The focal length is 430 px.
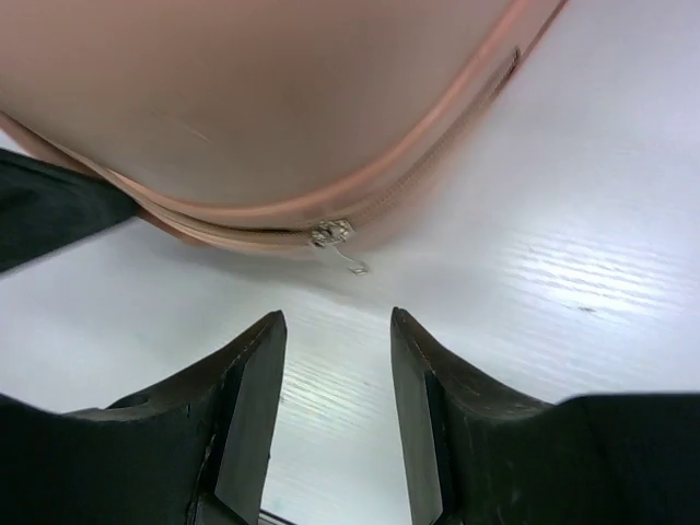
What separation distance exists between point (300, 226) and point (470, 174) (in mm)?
135

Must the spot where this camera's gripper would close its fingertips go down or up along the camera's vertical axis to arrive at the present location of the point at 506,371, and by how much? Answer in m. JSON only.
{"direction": "down", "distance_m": 0.041}

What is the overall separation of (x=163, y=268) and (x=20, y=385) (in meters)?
0.141

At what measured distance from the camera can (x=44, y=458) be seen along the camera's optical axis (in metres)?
0.041

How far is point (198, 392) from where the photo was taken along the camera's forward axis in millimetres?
80

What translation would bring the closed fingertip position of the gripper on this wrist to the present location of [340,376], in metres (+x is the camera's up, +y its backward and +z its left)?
(-0.049, -0.110, 0.001)

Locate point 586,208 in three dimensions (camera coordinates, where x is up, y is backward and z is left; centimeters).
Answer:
(3.0, -24.1, -13.2)

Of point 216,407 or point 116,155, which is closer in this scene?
point 216,407

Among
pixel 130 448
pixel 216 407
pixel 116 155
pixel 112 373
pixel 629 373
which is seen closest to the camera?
pixel 130 448

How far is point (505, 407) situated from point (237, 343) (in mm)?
70

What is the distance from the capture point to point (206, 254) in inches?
11.45

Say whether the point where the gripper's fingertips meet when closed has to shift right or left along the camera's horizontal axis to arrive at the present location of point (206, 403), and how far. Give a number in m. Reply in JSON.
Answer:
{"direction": "left", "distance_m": 0.020}

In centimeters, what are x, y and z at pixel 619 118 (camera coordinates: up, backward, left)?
(8.1, -24.3, -15.2)

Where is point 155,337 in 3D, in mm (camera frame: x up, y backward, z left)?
(-51, -291, 132)

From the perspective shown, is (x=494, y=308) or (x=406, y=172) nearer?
(x=406, y=172)

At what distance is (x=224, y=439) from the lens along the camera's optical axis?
84mm

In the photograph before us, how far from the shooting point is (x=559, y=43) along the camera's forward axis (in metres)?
0.257

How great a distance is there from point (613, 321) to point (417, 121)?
0.166 metres

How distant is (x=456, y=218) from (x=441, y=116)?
11.8 cm

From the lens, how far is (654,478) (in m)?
0.029

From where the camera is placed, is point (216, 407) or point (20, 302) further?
point (20, 302)

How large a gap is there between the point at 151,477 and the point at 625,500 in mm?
53

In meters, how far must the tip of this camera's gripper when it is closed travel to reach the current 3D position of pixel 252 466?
0.057

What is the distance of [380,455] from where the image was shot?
24.7 cm

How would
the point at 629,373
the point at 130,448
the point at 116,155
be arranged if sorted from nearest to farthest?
1. the point at 130,448
2. the point at 116,155
3. the point at 629,373

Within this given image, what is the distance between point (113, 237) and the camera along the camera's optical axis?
308mm

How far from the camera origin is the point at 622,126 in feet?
0.795
